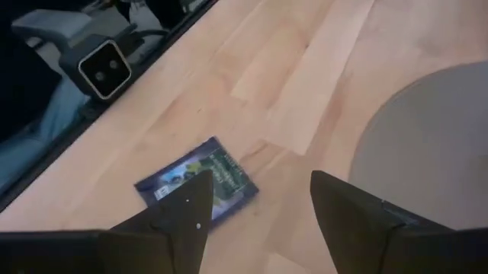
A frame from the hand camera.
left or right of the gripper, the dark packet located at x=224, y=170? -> For the dark packet located at x=224, y=170, it's left.
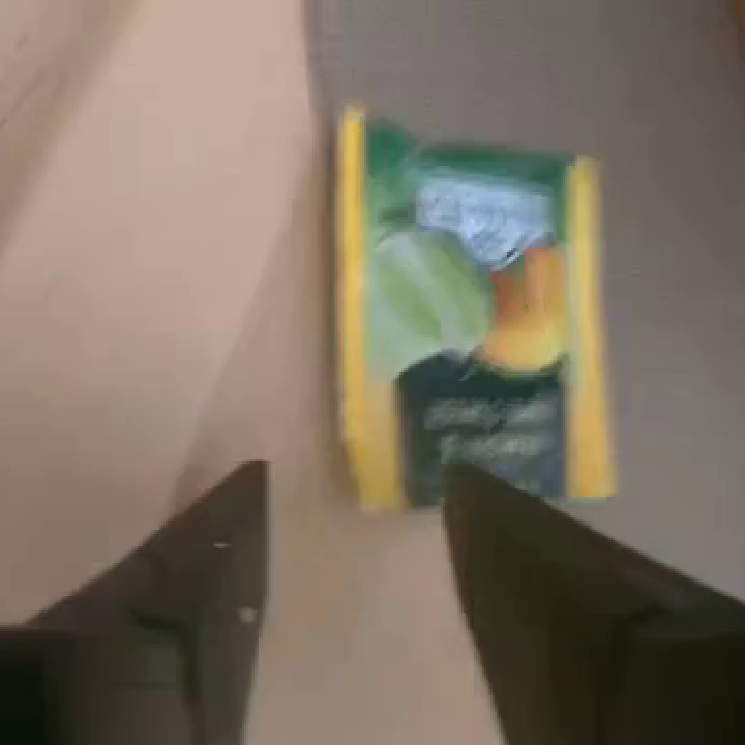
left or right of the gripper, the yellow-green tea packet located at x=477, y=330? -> For the yellow-green tea packet located at x=477, y=330, it's right.
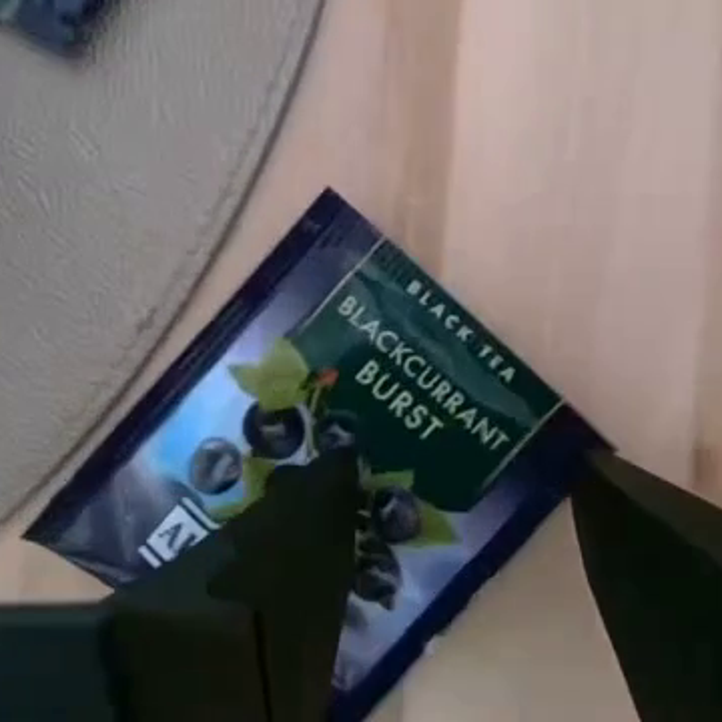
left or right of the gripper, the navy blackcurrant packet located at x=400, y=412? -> For the navy blackcurrant packet located at x=400, y=412, it's left.
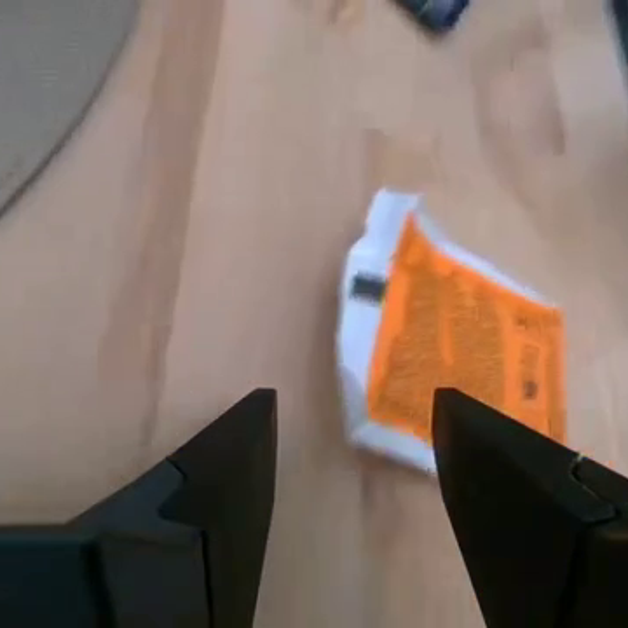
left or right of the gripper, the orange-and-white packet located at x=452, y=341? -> For the orange-and-white packet located at x=452, y=341, it's right.
